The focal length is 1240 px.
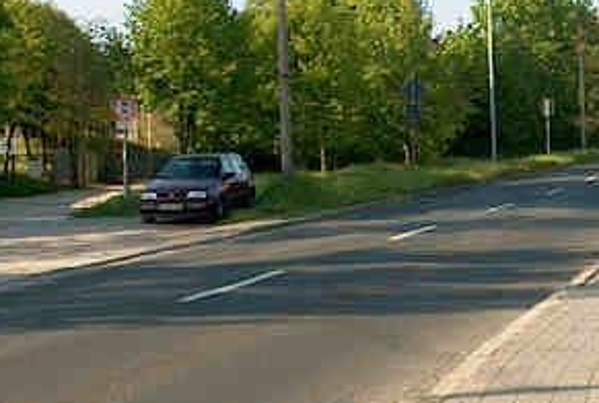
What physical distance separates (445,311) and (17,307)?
517 centimetres

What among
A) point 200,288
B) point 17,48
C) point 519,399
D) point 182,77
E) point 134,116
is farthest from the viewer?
point 17,48

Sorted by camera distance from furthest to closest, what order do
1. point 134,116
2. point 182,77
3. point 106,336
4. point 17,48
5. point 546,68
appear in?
point 546,68, point 17,48, point 182,77, point 134,116, point 106,336

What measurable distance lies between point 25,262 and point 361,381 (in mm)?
12860

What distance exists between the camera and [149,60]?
3857 centimetres

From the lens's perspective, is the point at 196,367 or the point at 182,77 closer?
the point at 196,367

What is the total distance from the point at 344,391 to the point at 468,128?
62.2 metres

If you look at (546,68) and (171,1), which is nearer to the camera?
(171,1)

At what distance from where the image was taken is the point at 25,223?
104 ft

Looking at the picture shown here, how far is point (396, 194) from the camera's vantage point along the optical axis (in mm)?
37574

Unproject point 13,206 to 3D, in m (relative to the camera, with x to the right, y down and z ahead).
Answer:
(-8.81, 0.18, 39.96)

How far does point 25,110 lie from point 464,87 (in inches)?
899

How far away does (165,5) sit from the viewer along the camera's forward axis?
126 feet

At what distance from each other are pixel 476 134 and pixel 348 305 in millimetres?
58587

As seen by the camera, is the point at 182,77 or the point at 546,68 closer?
the point at 182,77

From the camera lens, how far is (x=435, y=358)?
10.3 meters

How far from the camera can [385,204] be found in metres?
33.7

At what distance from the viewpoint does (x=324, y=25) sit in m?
47.0

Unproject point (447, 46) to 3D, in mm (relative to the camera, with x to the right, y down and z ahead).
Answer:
(7464, -7847, 62239)

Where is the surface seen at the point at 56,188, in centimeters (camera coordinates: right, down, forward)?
(-938, -50, 4998)

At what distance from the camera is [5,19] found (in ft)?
153

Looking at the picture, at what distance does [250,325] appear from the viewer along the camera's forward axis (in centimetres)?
1251

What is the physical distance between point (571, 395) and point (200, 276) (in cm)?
999
